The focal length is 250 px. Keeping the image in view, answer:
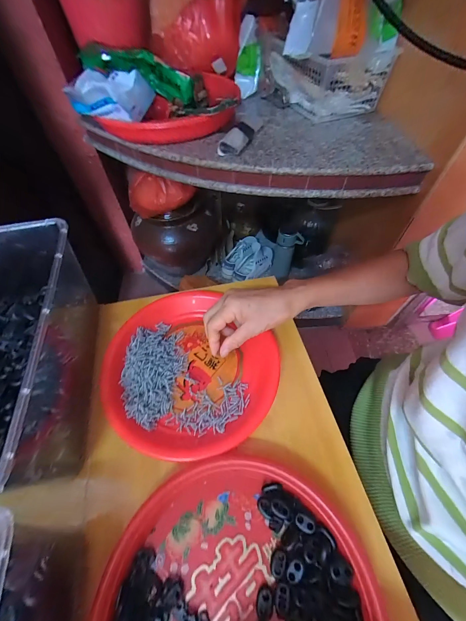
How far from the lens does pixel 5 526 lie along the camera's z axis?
0.510 feet

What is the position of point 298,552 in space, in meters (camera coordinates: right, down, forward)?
(0.062, 0.229, 0.240)

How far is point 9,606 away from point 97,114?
2.274 feet

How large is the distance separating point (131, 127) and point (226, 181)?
0.213m

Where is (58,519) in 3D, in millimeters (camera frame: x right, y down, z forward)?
(-184, 221, 268)

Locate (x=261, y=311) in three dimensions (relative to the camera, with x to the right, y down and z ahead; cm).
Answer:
(3.4, 0.1, 31.1)

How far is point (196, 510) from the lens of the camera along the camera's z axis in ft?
0.877

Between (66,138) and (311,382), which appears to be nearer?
(311,382)

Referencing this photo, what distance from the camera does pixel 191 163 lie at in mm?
528

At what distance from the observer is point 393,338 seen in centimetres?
93.5

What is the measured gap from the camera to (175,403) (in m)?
0.324

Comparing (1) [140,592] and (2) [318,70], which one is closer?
(1) [140,592]

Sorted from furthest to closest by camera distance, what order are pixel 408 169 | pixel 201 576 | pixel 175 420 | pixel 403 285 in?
1. pixel 408 169
2. pixel 403 285
3. pixel 175 420
4. pixel 201 576

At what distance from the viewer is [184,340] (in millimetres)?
377

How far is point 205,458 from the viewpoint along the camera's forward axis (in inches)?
10.87

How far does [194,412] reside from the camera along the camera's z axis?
31.9 cm

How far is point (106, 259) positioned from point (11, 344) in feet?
2.670

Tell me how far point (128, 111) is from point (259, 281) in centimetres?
40.8

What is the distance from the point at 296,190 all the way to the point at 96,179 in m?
0.682

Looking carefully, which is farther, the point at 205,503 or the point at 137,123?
the point at 137,123

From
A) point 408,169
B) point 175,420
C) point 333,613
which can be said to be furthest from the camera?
point 408,169

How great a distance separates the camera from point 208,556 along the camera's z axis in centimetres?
24.6

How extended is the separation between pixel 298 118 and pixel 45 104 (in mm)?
628
